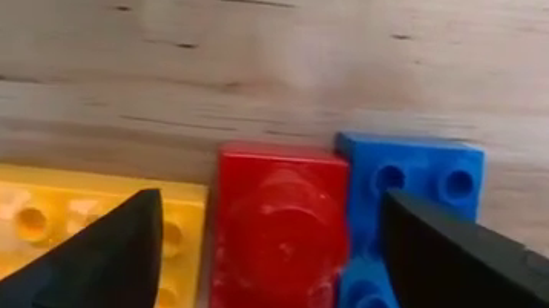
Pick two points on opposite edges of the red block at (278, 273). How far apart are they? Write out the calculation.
Actual size: about 2.8 cm
Edge pixels: (211, 269), (337, 277)
Size in pixels = sqrt((337 - 211)^2 + (277 - 269)^2) = 126 px
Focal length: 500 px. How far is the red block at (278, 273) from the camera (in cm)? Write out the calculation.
Depth = focal length * actual size / size in pixels = 500 * 2.8 / 126 = 11.1 cm
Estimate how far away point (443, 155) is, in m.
0.122
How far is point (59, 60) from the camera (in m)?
0.138
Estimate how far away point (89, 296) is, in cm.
6.5
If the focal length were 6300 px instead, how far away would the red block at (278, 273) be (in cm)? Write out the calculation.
Depth = focal length * actual size / size in pixels = 6300 * 2.8 / 126 = 140.0 cm
